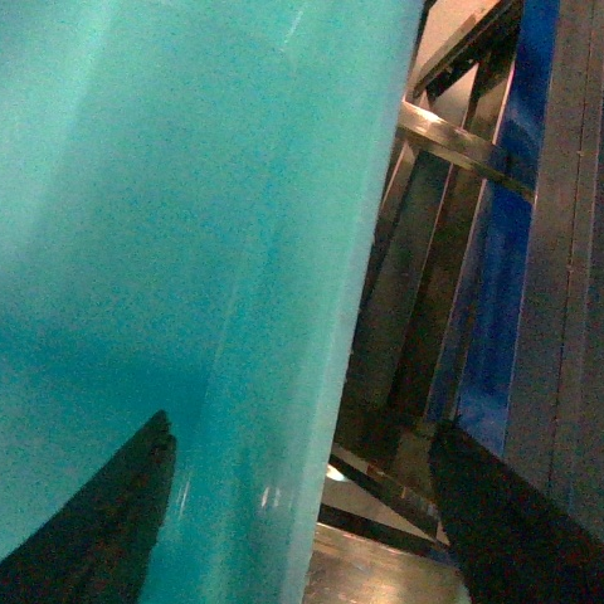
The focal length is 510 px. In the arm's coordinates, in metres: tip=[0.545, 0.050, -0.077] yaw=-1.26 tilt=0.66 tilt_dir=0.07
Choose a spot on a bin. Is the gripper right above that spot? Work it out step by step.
Bin: at (34, 252)
Spot straight below the gripper: (301, 426)
Offset right in the image ≈ -0.069 m
Offset up in the image ≈ 0.046 m
Image right, in the arm's axes = (cos(yaw), sin(yaw)) = (cos(-1.26), sin(-1.26)) = (0.306, -0.952)
Image up, in the arm's axes = (-sin(yaw), cos(yaw)) = (0.952, 0.306)
Move = offset right × image right + offset up × image up = -0.069 × (0.306, -0.952) + 0.046 × (0.952, 0.306) = (0.023, 0.080) m
Goal = tip + move = (0.545, 0.050) + (0.023, 0.080) = (0.568, 0.130) m
Distance to move = √(0.023² + 0.080²) = 0.083 m
Lined up (within 0.02 m)? 0.083 ≥ 0.02, so no
